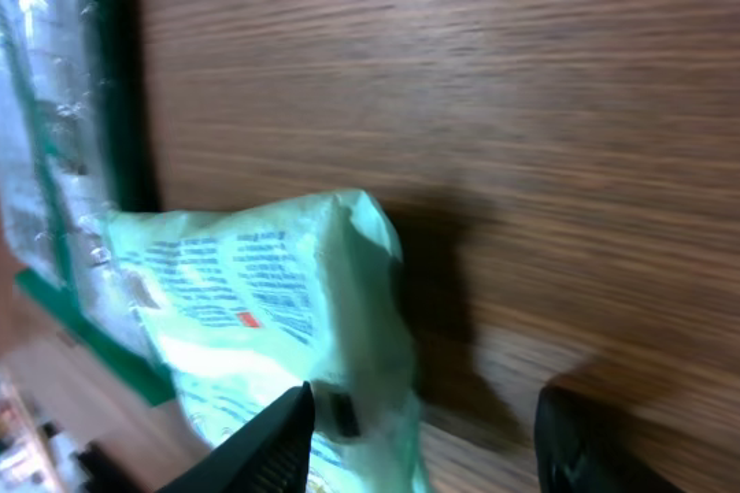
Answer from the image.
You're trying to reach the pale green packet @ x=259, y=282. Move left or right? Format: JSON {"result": "left"}
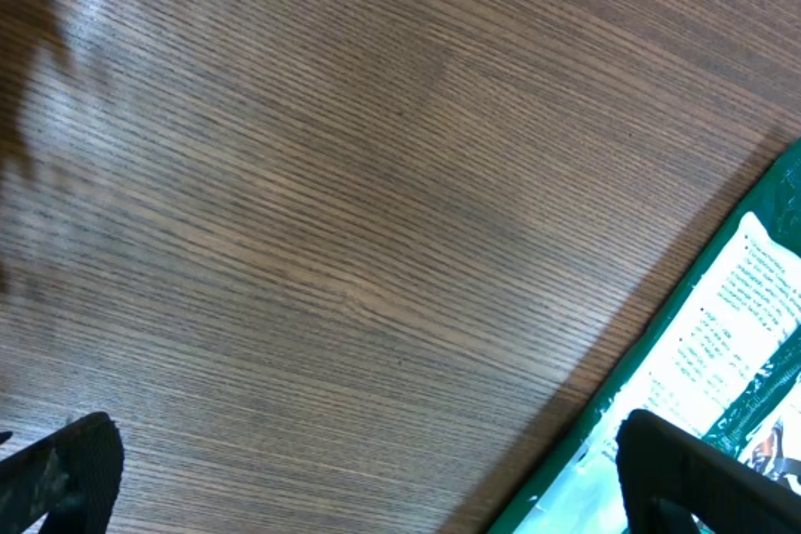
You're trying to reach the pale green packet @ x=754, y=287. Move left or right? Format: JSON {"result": "right"}
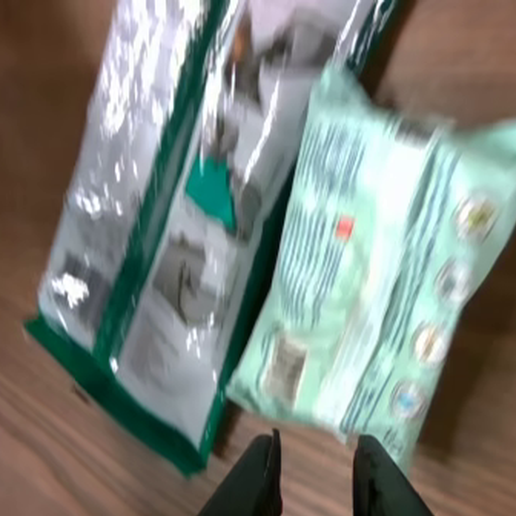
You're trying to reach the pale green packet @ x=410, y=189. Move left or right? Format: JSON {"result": "right"}
